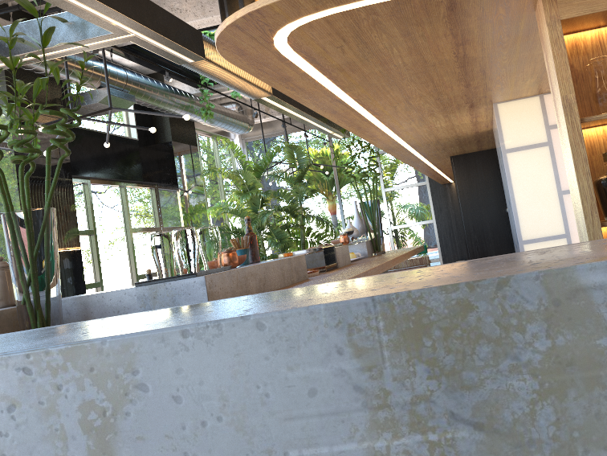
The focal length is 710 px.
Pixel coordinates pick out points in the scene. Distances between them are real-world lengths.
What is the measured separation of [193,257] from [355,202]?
3989 mm

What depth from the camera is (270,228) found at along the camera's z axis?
38.4 ft

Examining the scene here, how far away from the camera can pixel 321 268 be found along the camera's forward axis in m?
4.96

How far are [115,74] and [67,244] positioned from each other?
2.10 m

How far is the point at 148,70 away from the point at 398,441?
11609mm

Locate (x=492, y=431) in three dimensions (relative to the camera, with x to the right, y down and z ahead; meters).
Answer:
(0.16, 0.17, 0.61)

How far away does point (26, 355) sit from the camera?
0.72 m

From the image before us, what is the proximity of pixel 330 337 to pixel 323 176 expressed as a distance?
14888 mm

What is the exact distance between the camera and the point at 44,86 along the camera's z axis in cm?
294

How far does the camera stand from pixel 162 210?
11812 millimetres

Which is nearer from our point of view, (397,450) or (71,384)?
(397,450)

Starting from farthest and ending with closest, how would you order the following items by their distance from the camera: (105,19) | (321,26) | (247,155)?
(247,155) → (105,19) → (321,26)

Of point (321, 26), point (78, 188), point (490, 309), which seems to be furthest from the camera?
point (78, 188)

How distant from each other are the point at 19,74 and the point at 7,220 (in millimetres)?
5881

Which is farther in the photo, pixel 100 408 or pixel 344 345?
pixel 100 408

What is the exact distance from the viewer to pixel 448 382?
62cm

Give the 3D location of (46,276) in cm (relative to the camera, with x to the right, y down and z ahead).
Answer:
(-100, 18, 290)

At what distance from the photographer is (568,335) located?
0.59m

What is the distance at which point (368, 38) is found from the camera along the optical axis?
9.16 ft

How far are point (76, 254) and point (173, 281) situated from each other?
614cm

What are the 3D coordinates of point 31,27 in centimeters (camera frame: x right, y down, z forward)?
(-123, -91, 328)

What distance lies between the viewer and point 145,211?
11.5 m

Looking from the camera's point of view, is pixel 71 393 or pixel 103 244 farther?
pixel 103 244
